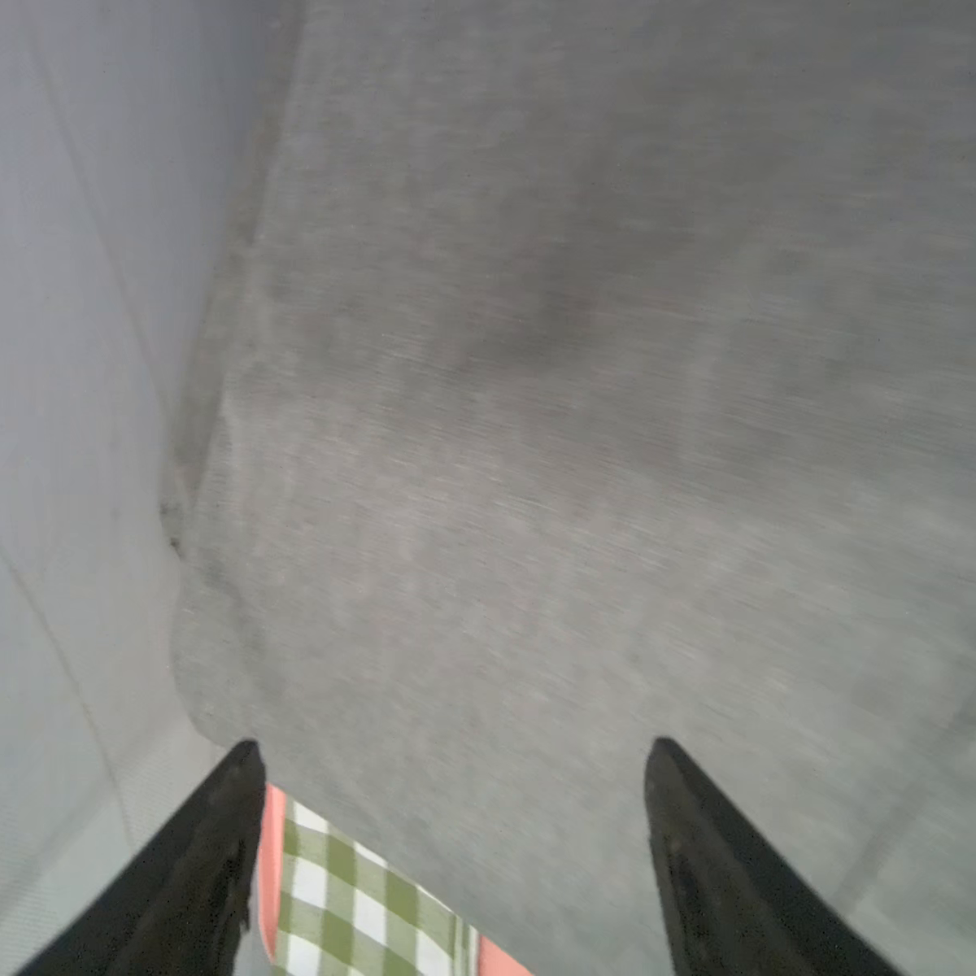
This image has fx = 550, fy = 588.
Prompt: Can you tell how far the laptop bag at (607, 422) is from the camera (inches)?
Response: 5.4

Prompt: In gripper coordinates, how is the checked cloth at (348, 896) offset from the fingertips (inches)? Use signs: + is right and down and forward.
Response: [-2.7, +11.9, +5.4]

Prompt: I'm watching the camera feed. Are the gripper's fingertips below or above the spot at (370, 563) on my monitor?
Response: below

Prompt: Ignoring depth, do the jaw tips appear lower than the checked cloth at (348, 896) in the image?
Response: no

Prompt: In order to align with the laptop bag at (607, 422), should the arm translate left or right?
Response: right

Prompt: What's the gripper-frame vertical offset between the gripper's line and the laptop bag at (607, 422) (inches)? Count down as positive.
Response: -1.4

